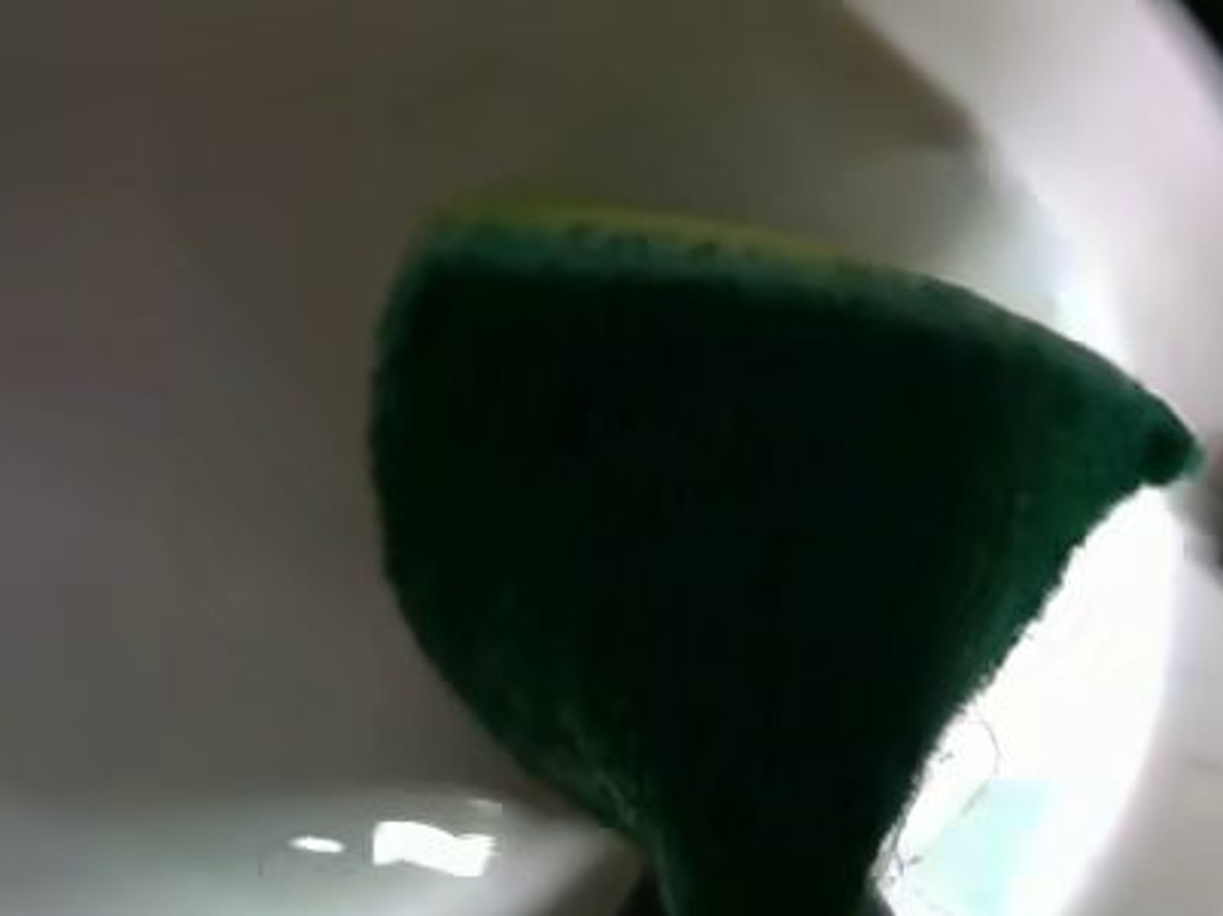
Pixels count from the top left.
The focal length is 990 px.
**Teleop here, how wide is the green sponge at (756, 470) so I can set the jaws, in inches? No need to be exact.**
2 in.

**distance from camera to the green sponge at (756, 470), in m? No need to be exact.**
0.07 m.

